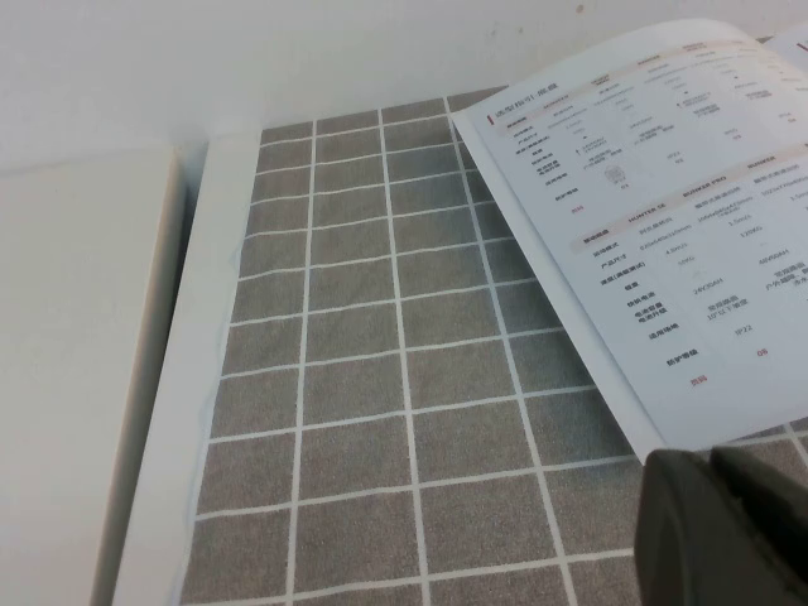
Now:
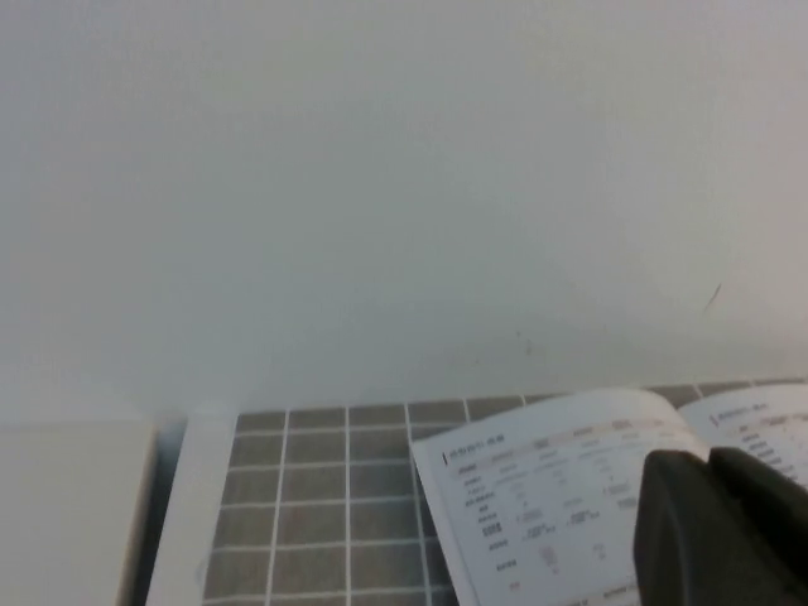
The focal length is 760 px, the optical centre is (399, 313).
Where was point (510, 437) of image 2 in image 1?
[564, 83]
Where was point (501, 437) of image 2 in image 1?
[554, 85]
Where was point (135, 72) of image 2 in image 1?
out of view
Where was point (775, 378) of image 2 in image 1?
out of view
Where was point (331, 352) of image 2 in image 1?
[351, 33]
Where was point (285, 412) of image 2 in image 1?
[313, 121]
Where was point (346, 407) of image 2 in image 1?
[378, 109]
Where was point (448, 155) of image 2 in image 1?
out of view
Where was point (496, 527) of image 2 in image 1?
[553, 164]
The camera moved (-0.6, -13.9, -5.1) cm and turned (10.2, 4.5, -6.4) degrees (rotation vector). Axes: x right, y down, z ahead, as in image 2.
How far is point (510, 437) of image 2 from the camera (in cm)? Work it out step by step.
Same point in image 1: (564, 83)
Lens distortion: small
With the camera's turn undone = (564, 83) rotated by (-10.2, -4.5, 6.4) degrees = (514, 242)
Shift in y = 242 - 437 = -195 px
Pixels from centre = 242 - 313 = -71 px
Depth = (focal length * move down - pixels from centre * move ahead) / shift = (760 * (-13.9) - (-71) * (-5.1)) / (-195) = (-10564 - 362.1) / (-195) = -10926.1 / (-195) = 56.0 cm
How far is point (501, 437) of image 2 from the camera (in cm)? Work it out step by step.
Same point in image 1: (554, 85)
Lens distortion: small
With the camera's turn undone = (554, 85) rotated by (-10.2, -4.5, 6.4) degrees = (504, 243)
Shift in y = 243 - 437 = -194 px
Pixels from centre = 243 - 313 = -70 px
Depth = (focal length * move down - pixels from centre * move ahead) / shift = (760 * (-13.9) - (-70) * (-5.1)) / (-194) = (-10564 - 357) / (-194) = -10921 / (-194) = 56.3 cm
